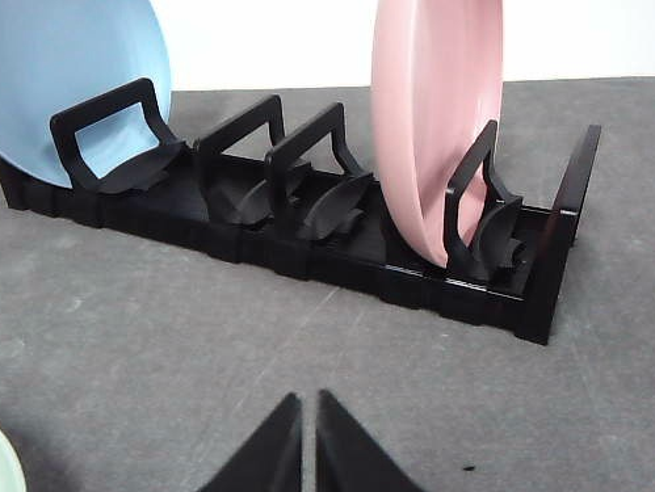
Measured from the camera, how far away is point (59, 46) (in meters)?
0.452

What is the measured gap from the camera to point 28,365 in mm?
306

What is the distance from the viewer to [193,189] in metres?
0.469

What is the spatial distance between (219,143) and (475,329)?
194 millimetres

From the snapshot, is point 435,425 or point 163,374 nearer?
point 435,425

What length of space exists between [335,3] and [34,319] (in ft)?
1.576

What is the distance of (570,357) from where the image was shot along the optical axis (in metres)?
0.307

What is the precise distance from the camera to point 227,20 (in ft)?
2.198

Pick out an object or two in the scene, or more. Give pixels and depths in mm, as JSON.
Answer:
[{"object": "pink plate", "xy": [441, 100], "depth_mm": 376}, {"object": "black dish rack", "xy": [309, 226], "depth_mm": 375}, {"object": "blue plate", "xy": [45, 55], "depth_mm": 442}]

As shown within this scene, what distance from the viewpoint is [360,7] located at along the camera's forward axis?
26.17 inches

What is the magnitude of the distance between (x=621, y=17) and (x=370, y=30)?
271 millimetres

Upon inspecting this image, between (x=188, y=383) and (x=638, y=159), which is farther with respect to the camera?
(x=638, y=159)

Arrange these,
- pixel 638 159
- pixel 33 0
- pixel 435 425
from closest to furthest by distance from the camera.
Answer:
pixel 435 425 → pixel 33 0 → pixel 638 159

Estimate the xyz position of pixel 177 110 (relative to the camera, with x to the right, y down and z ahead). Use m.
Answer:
(-0.162, -0.146, 0.643)

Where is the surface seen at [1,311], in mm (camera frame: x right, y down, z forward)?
(-193, 39, 346)

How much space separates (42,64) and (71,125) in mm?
62

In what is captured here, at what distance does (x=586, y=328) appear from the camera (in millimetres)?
326

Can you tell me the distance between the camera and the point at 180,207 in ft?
1.451
